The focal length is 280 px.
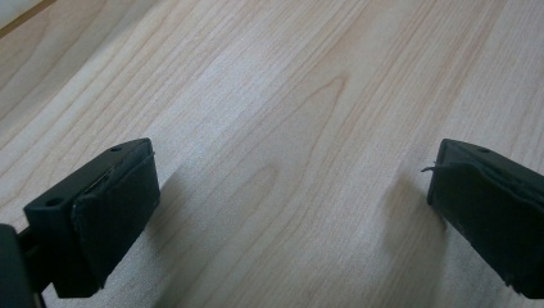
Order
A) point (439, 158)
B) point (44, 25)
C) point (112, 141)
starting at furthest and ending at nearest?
point (44, 25) → point (112, 141) → point (439, 158)

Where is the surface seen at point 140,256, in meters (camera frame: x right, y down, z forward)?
(-0.042, 0.032, 0.088)

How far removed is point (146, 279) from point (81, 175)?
0.04m

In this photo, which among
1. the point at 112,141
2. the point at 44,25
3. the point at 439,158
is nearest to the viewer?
the point at 439,158

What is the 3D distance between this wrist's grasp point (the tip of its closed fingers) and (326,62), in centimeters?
4.4

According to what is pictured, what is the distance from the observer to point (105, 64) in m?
0.12

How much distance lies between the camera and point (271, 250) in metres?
0.09

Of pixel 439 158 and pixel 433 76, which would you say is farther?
pixel 433 76

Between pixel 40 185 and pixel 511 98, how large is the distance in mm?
182

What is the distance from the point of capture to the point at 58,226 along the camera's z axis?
0.168 ft

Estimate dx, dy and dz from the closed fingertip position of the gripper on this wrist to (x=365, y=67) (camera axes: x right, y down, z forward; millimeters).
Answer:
(29, -39, 6)

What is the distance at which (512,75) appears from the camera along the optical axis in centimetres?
11.6

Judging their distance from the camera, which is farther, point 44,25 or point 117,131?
point 44,25

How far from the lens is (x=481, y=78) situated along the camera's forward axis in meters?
0.12

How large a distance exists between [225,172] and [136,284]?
44mm

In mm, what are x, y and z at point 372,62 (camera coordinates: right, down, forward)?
(43, -39, 118)

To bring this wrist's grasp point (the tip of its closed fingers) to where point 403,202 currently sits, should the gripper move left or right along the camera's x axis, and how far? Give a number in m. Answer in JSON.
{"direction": "right", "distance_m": 0.035}

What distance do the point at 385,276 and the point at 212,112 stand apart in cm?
8.3

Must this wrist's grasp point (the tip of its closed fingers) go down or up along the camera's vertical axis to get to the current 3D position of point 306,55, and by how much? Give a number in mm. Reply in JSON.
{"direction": "up", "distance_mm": 44}

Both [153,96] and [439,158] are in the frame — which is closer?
[439,158]

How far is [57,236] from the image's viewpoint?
0.05 metres

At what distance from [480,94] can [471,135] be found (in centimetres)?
2.1

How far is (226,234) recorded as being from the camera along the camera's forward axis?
91 mm

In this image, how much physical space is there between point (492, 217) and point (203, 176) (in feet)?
0.27

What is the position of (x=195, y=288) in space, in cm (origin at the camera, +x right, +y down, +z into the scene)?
(-2.3, 4.1, 8.5)

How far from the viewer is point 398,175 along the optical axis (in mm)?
99

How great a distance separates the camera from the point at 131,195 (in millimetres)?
72
